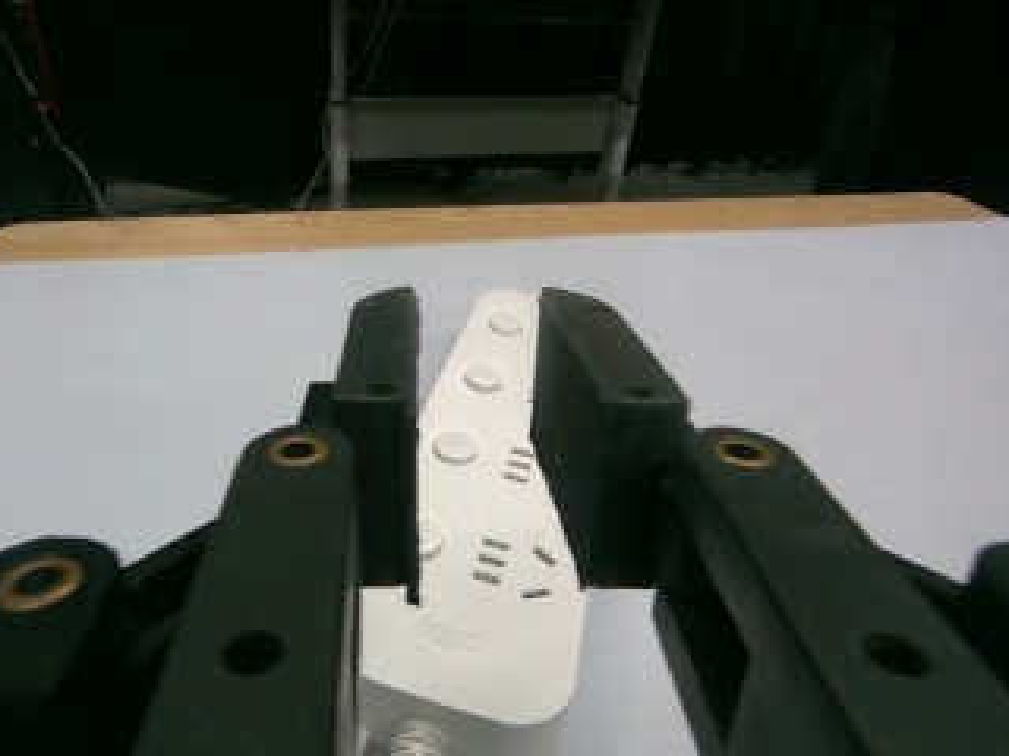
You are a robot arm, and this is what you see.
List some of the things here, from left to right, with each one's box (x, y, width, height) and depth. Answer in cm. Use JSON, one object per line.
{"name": "white metal rack", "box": [328, 0, 334, 208], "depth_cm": 178.4}
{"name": "white power strip", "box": [359, 293, 227, 463], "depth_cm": 17.5}

